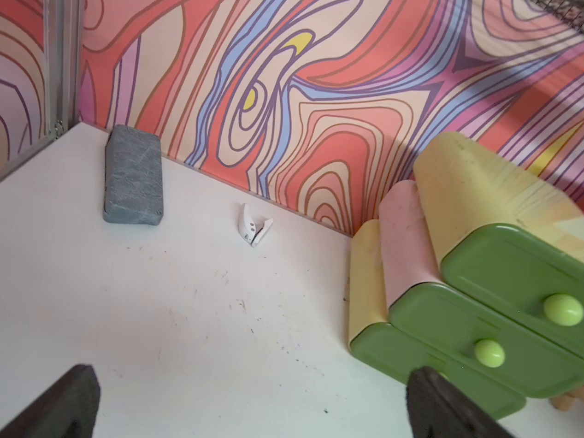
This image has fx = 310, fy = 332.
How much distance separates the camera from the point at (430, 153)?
About 40.9 cm

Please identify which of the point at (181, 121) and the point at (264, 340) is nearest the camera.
The point at (264, 340)

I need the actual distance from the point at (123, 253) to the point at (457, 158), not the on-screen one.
About 38.4 cm

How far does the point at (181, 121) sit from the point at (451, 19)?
About 40.5 cm

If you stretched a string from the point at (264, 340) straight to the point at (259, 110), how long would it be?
About 31.7 cm

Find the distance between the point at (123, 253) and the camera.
About 33.4 cm

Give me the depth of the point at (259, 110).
About 48.1 cm

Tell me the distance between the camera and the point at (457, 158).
About 35.7 cm

